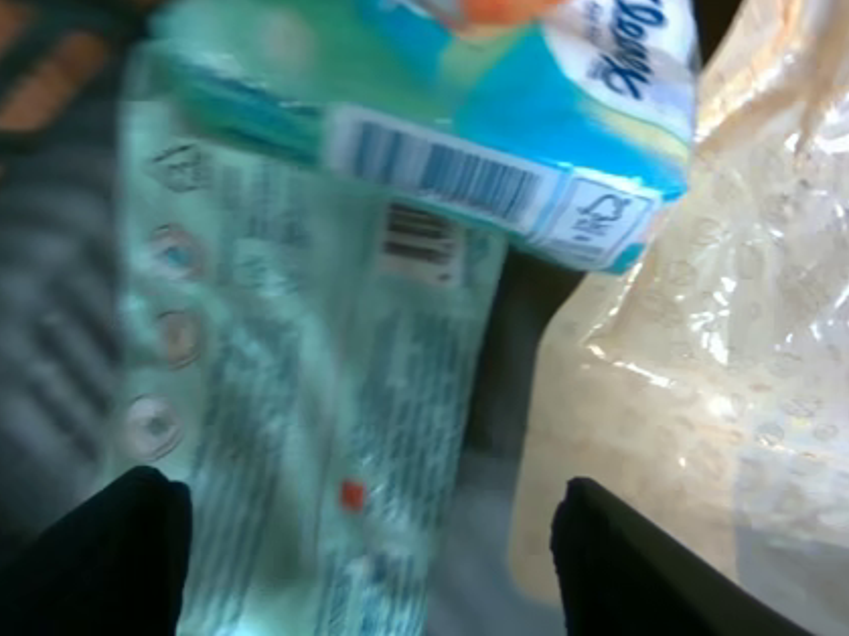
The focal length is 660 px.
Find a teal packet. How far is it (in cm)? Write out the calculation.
Pixel: (306, 298)
Edges: (126, 346), (474, 362)
Apparent size = √((474 − 126)² + (362 − 346)²) = 348 px
Real size ≈ 7.0 cm
Depth = focal length × real size ÷ apparent size = 660 × 7.0 ÷ 348 = 13.3 cm
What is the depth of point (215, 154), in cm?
12.4
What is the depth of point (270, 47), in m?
0.09
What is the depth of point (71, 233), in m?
0.15
